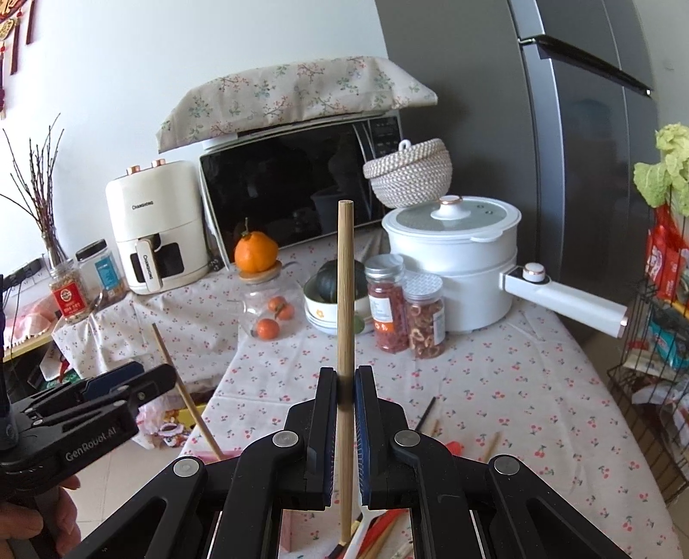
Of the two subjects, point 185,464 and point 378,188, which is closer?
point 185,464

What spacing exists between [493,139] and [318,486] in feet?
2.550

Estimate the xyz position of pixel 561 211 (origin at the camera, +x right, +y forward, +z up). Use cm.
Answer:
(44.6, 52.8, 16.0)

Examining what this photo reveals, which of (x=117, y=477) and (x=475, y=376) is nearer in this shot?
(x=475, y=376)

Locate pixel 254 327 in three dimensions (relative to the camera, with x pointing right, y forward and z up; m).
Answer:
(-0.177, 0.598, -0.074)

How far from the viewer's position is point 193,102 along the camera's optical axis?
48.0 centimetres

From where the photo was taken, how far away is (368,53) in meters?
0.861

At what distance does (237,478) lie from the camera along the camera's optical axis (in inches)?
2.35

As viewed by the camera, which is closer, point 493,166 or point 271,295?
point 271,295

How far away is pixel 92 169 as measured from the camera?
68.8cm

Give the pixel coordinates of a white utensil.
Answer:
(355, 542)

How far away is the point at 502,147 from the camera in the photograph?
0.614 metres

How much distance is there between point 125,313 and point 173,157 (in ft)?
1.491

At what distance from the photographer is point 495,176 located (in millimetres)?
670

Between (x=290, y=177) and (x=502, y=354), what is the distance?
1.750ft

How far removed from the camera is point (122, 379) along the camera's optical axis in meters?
0.190

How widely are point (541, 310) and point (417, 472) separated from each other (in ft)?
1.831

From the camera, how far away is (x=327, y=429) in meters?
0.082
